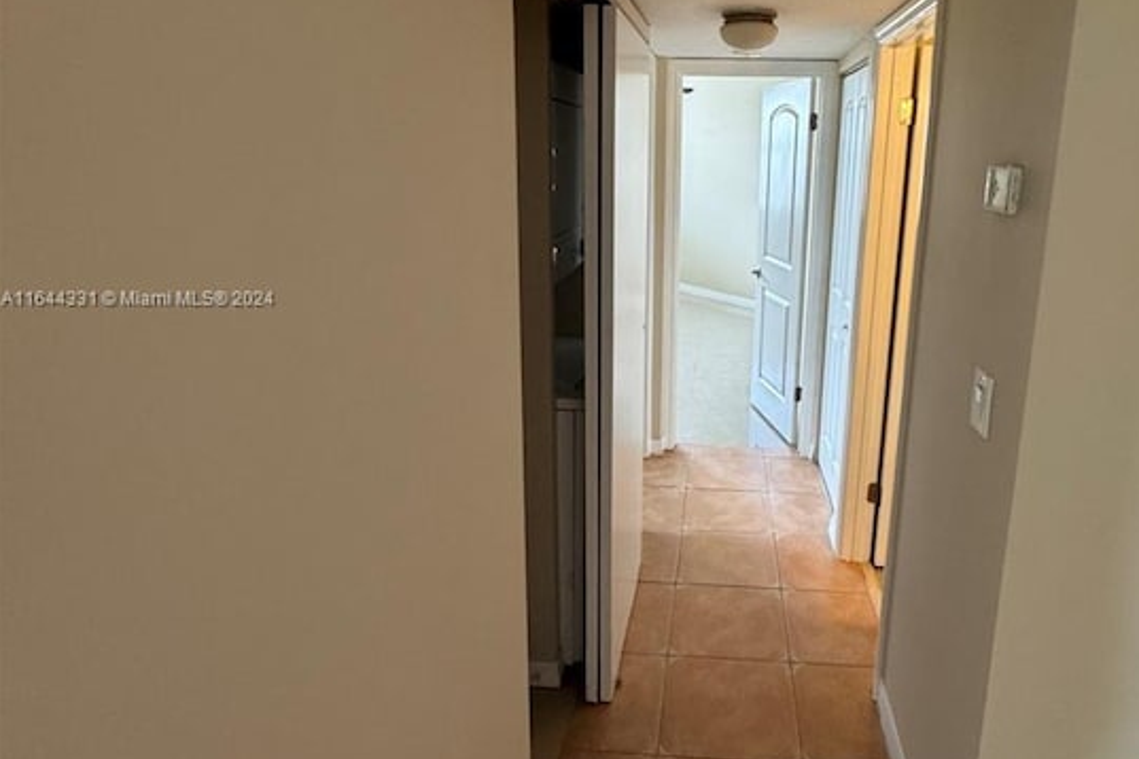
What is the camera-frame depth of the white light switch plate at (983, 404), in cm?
149.4
